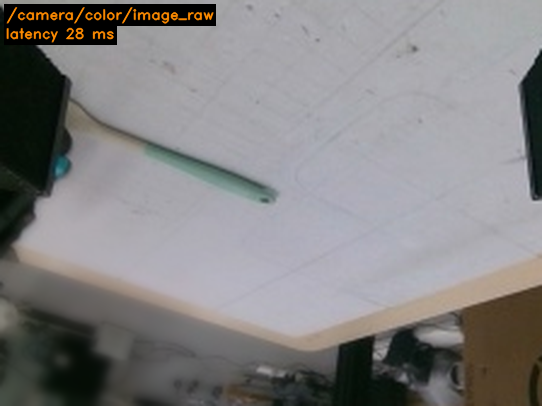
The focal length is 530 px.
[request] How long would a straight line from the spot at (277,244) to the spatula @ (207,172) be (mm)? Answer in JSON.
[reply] {"estimate_mm": 131}
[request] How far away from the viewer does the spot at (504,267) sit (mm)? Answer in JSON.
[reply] {"estimate_mm": 469}
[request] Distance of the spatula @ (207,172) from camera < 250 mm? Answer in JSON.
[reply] {"estimate": false}
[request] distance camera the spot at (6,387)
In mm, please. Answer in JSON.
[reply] {"estimate_mm": 3403}
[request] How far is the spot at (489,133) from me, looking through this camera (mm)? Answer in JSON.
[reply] {"estimate_mm": 319}
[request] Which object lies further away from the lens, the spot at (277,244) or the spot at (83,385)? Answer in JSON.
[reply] {"estimate": "spot at (83,385)"}
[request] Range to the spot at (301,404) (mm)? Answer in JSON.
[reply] {"estimate_mm": 3638}
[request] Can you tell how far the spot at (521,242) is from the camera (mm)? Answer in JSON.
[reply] {"estimate_mm": 426}
